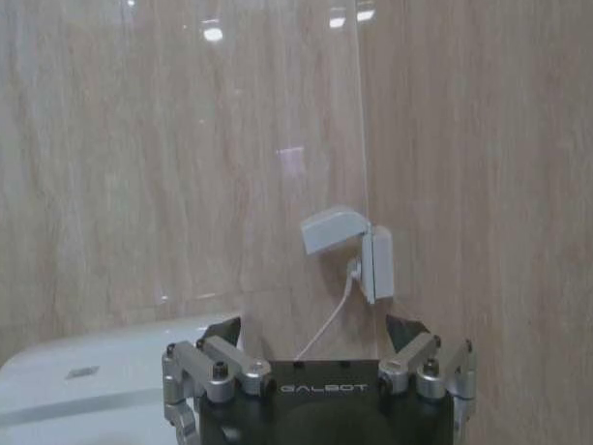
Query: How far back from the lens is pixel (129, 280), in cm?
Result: 67.3 centimeters.
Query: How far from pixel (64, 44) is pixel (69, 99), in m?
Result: 0.085 meters.
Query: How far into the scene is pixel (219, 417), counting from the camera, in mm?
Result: 112 millimeters.
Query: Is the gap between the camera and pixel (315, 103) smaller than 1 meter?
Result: Yes.
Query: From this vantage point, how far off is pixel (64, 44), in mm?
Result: 652 millimeters.
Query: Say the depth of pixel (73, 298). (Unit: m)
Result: 0.672 meters.
